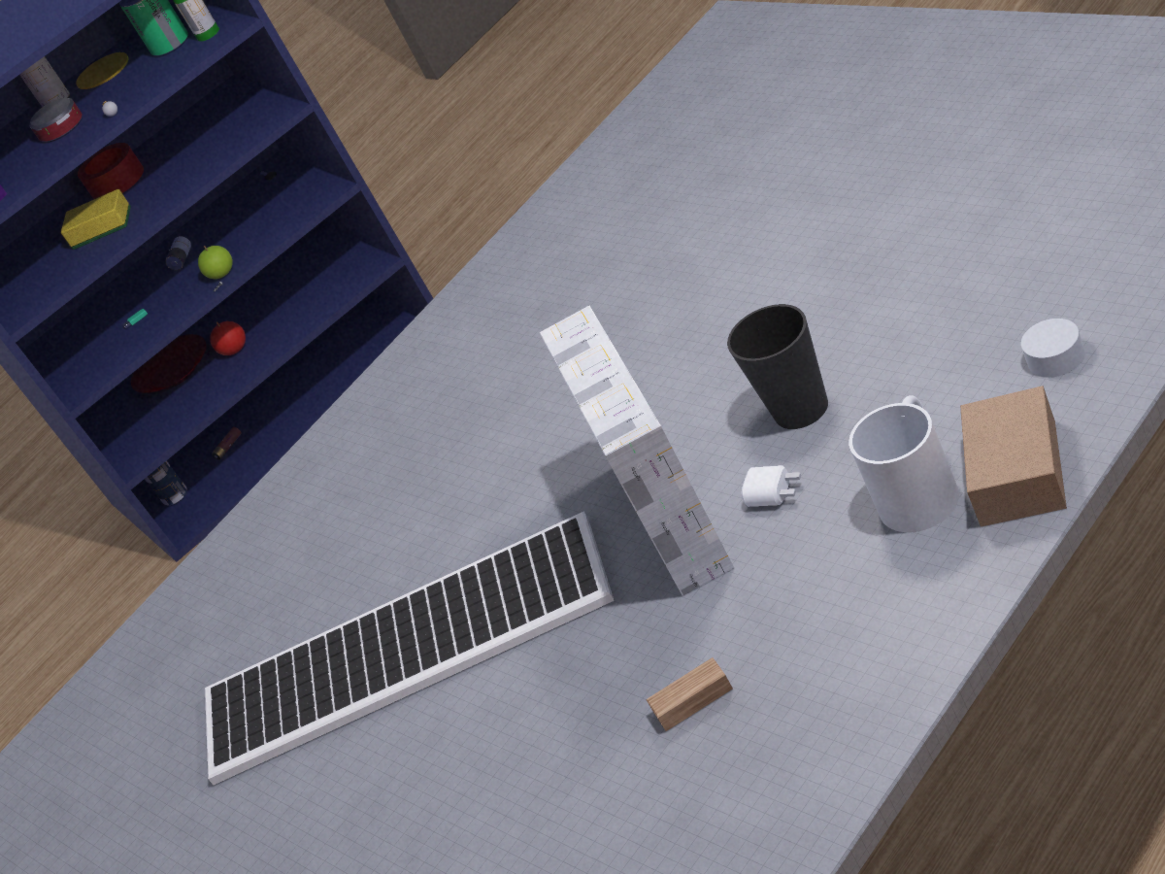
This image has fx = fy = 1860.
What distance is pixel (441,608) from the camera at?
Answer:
184 cm
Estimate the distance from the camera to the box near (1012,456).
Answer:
164 cm
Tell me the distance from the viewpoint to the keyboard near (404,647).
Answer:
182 cm
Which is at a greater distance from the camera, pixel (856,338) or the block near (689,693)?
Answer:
Pixel (856,338)
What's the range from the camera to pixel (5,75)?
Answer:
294 cm
